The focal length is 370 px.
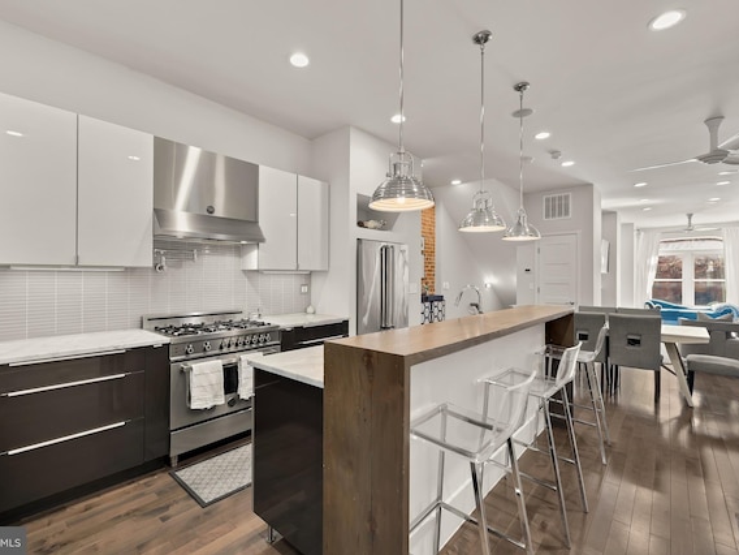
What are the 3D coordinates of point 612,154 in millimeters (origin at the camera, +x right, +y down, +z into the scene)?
(2984, -1520, 4715)

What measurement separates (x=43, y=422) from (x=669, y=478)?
3899 mm

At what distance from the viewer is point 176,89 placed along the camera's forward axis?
3.04 m

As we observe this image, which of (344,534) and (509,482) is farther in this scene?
(509,482)

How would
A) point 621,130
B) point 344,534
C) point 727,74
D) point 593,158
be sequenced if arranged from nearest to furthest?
point 344,534
point 727,74
point 621,130
point 593,158

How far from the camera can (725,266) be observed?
9.41 m

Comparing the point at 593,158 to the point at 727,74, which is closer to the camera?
the point at 727,74

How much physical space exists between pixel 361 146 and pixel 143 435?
126 inches

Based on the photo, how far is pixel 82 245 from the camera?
2300 millimetres

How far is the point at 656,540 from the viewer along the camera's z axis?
6.47 feet

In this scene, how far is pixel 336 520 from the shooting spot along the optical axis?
4.72 feet

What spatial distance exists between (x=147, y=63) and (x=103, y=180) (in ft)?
3.29

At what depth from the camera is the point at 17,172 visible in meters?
2.06

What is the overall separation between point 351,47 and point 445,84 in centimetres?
88

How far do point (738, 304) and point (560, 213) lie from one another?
6133 mm

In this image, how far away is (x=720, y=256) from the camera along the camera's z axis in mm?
9620

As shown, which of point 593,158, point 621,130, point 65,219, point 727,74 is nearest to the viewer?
point 65,219

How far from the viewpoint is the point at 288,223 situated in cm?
357

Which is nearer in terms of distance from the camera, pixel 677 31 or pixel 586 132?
pixel 677 31

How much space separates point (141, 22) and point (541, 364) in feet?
11.2

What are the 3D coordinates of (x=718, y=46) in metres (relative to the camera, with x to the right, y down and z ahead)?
(2.31, -1.53, 2.57)

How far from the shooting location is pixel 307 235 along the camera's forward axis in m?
3.74

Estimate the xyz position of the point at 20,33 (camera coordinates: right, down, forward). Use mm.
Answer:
(-2267, -1580, 2286)
